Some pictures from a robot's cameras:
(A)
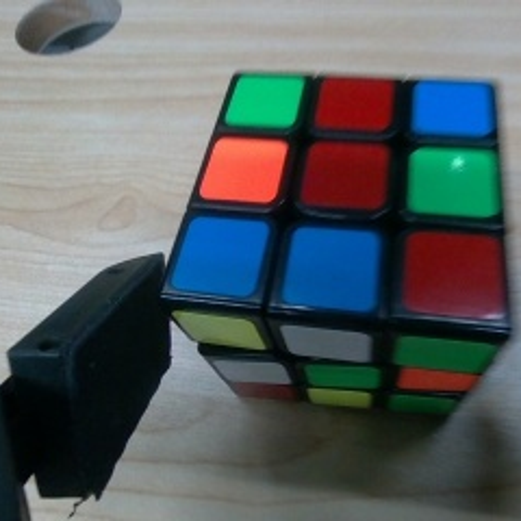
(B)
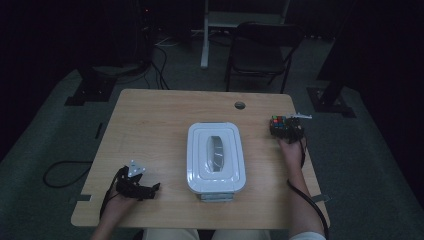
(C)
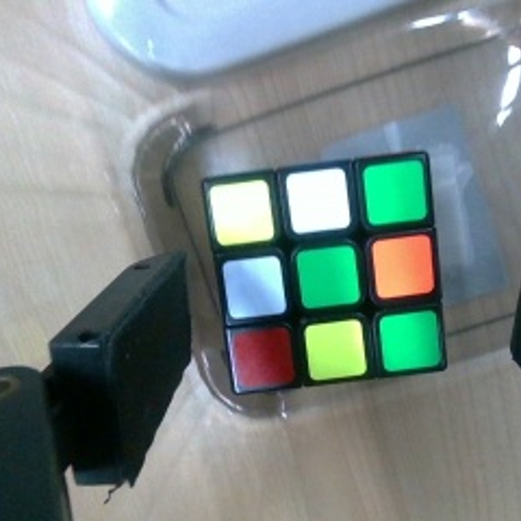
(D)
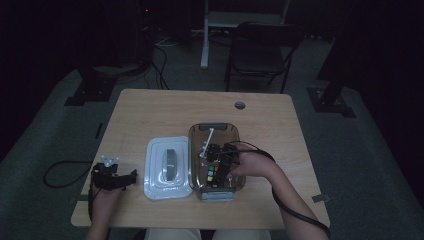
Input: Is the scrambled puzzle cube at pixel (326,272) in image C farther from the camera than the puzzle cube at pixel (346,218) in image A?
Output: yes
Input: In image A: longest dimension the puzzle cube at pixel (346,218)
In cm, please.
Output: 7.4
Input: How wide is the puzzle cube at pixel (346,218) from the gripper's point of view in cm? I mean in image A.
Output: 5.1
